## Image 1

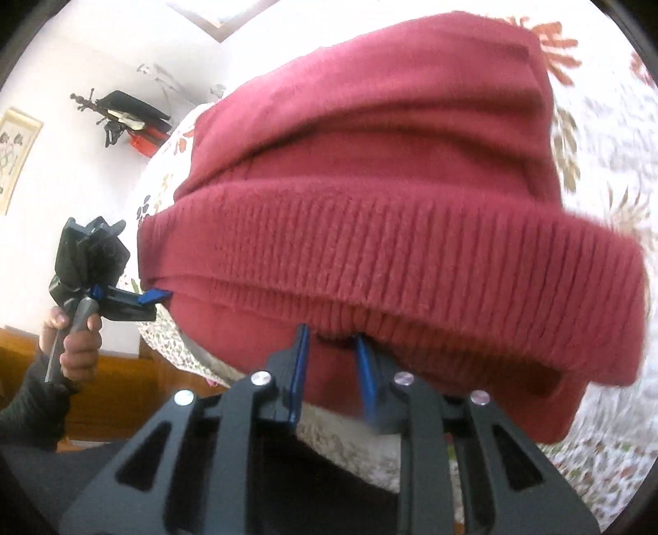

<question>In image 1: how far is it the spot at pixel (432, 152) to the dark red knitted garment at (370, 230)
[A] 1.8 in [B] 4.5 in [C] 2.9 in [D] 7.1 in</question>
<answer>[C] 2.9 in</answer>
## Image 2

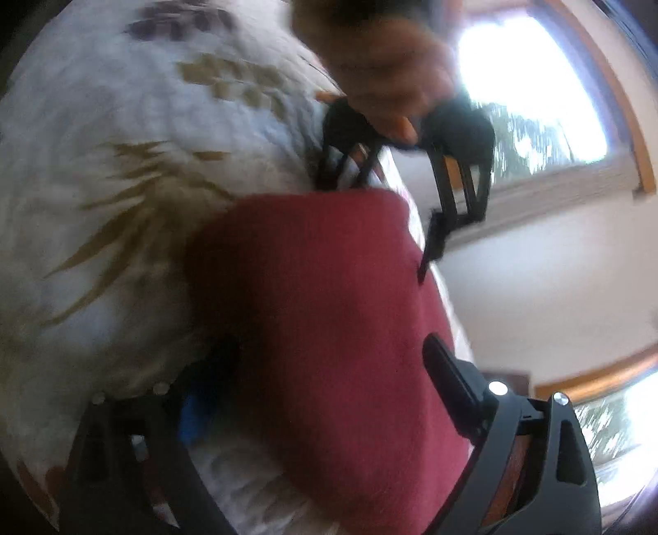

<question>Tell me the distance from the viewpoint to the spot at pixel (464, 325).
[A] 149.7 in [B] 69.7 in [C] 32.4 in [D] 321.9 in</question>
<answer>[B] 69.7 in</answer>
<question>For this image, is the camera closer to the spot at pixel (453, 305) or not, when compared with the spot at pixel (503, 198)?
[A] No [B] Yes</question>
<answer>[A] No</answer>
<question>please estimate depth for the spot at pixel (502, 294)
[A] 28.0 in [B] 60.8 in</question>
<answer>[B] 60.8 in</answer>
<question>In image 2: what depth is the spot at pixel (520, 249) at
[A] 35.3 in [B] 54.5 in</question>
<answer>[B] 54.5 in</answer>
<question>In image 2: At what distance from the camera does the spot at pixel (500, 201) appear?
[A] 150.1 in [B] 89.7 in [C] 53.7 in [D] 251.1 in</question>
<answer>[C] 53.7 in</answer>
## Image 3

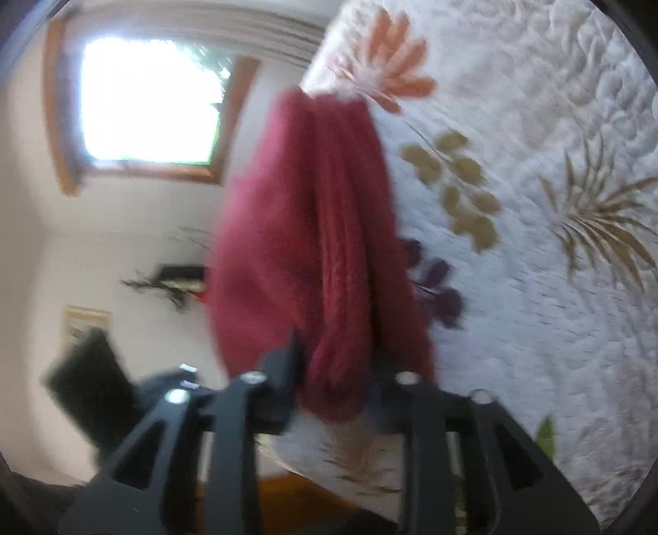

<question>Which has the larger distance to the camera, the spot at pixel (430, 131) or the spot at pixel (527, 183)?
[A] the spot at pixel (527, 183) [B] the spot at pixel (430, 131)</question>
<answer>[B] the spot at pixel (430, 131)</answer>
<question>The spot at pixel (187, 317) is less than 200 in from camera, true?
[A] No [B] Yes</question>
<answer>[B] Yes</answer>
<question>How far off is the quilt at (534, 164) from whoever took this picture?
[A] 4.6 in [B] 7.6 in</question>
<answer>[A] 4.6 in</answer>
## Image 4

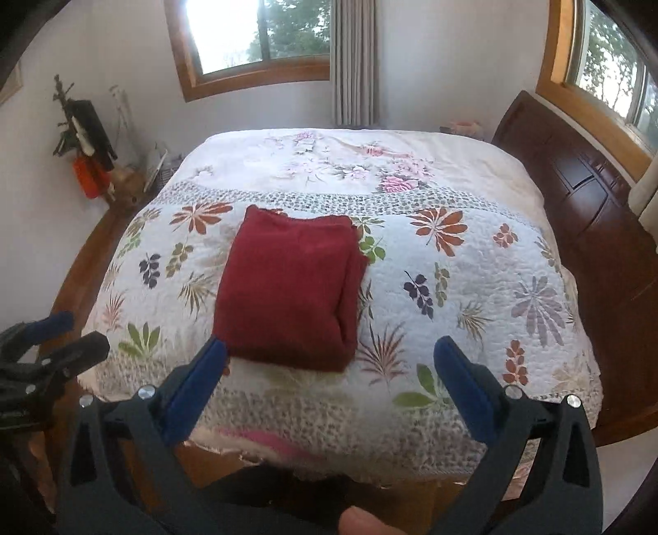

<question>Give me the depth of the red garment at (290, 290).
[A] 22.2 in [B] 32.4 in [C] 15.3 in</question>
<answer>[C] 15.3 in</answer>
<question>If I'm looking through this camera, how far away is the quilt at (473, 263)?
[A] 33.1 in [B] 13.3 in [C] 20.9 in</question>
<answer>[C] 20.9 in</answer>
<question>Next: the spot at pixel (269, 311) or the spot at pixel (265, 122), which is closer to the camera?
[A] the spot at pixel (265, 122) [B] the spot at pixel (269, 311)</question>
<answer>[B] the spot at pixel (269, 311)</answer>
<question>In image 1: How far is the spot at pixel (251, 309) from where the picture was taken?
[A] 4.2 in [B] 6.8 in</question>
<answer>[B] 6.8 in</answer>
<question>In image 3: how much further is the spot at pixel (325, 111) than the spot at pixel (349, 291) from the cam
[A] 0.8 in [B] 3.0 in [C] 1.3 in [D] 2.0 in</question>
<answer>[D] 2.0 in</answer>
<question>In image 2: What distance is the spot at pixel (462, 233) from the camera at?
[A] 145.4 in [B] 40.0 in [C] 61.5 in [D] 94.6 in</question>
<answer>[C] 61.5 in</answer>
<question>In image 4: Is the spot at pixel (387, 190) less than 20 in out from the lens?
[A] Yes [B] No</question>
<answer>[B] No</answer>
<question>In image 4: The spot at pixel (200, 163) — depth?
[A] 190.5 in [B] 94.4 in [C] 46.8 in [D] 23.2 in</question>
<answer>[C] 46.8 in</answer>
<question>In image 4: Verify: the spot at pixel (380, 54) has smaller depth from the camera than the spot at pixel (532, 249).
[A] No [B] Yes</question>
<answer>[A] No</answer>
